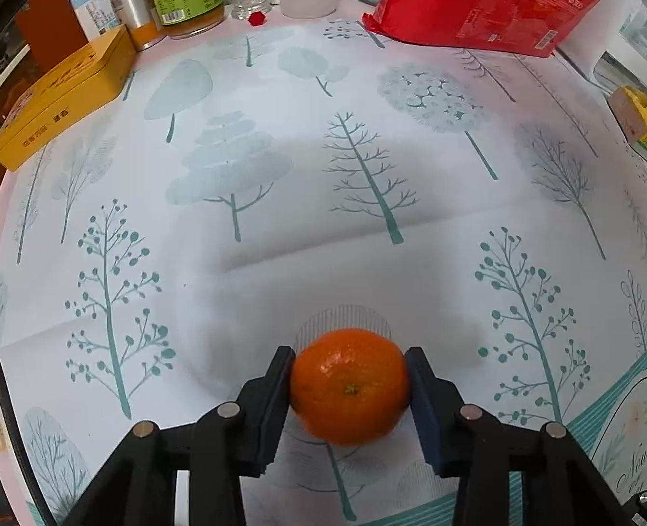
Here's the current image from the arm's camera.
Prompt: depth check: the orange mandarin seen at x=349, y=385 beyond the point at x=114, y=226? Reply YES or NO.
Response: NO

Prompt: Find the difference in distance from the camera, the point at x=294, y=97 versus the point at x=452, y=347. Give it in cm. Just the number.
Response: 5.3

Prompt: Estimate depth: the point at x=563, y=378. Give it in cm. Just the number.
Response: 11.9

